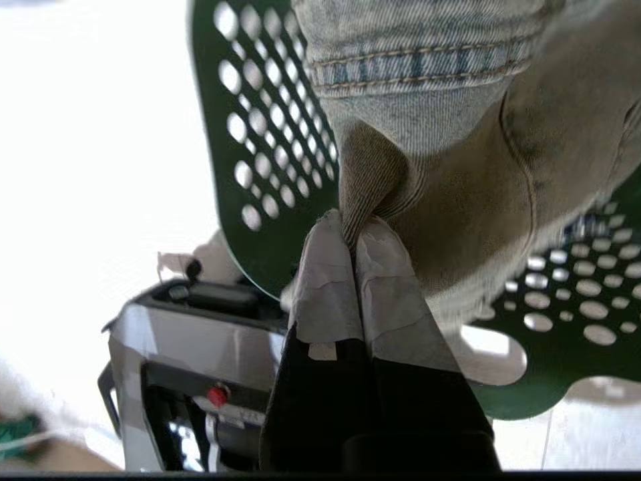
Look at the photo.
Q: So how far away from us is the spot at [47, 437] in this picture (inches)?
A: Approx. 56.8 inches.
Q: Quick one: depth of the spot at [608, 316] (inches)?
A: Approx. 12.4 inches.
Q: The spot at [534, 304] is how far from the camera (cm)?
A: Approx. 33.8 centimeters.
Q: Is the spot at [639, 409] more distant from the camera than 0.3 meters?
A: Yes.
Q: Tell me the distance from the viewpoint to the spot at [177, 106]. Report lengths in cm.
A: Approx. 68.7 centimeters.
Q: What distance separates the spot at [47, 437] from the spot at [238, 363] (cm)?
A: Approx. 136.8 centimeters.
